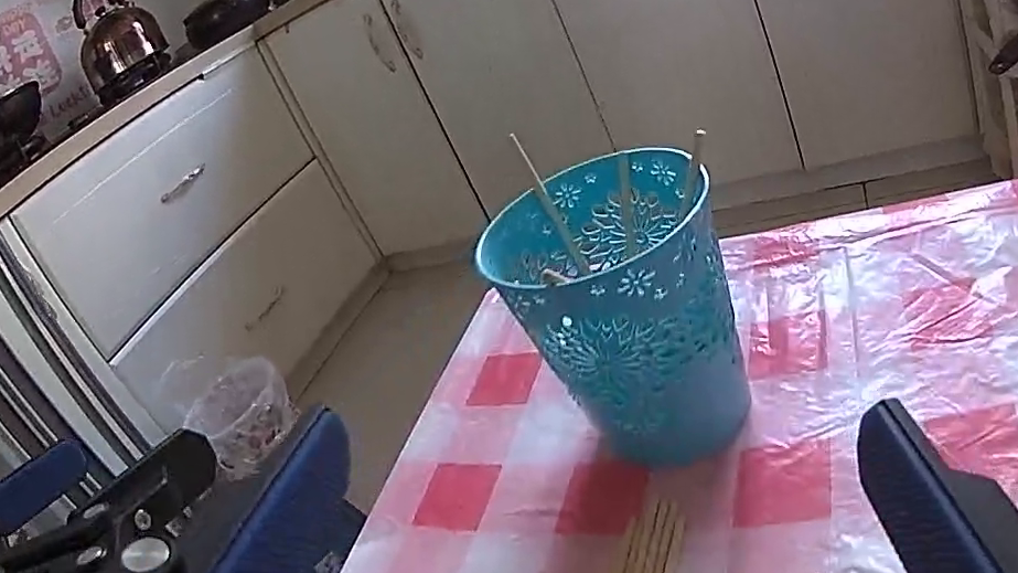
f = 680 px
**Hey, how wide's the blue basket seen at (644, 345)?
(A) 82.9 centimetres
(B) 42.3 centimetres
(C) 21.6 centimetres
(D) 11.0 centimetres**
D

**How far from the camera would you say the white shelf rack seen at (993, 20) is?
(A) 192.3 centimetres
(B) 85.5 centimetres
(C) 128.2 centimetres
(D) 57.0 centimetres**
B

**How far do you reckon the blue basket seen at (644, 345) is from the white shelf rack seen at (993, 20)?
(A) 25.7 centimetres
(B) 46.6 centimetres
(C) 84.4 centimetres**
C

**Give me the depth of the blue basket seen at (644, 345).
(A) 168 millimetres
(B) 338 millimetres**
B

